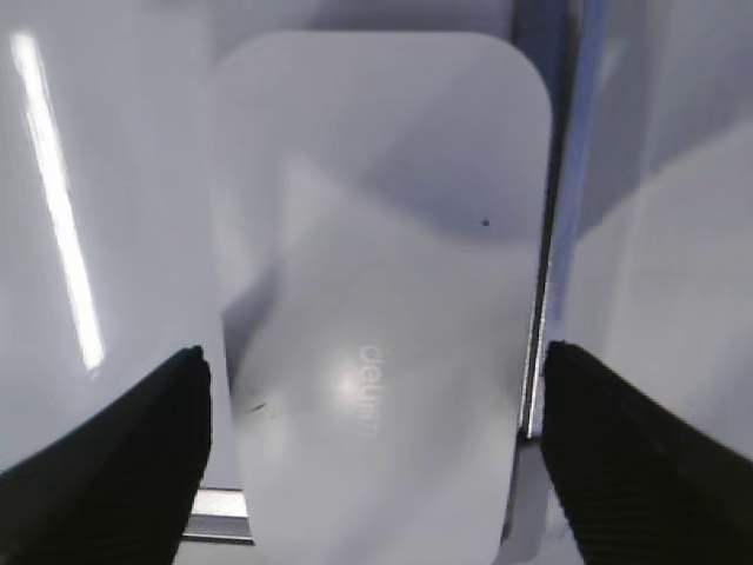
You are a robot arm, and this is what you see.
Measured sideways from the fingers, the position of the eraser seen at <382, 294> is 0.002 m to the right.
